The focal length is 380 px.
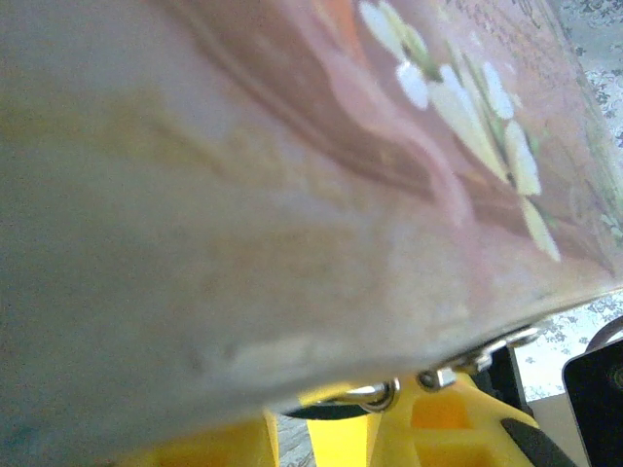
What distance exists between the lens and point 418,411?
0.226ft

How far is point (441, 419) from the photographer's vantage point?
2.49 inches

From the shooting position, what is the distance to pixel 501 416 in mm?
62

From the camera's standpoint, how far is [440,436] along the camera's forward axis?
5.8 centimetres

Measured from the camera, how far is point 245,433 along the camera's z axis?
59mm
